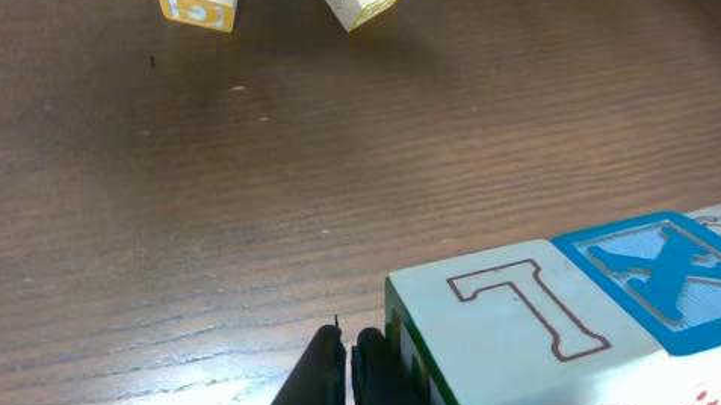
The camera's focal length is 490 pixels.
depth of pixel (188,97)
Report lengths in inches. About 8.3 inches
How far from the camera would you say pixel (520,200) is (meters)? About 0.253 meters
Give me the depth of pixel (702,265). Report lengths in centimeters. About 8.0 centimeters
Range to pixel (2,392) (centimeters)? About 18.9 centimeters
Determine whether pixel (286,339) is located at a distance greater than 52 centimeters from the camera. No
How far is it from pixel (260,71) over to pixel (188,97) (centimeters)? About 3.4 centimeters
